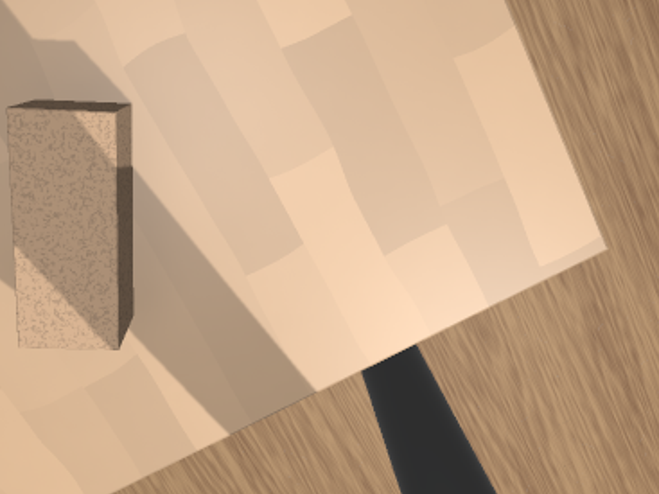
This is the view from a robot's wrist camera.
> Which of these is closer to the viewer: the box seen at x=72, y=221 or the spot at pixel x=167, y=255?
The box seen at x=72, y=221 sits closer.
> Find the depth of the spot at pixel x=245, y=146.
Maybe 456 mm.
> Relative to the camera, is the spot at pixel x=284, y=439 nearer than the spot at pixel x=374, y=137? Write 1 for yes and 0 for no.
0
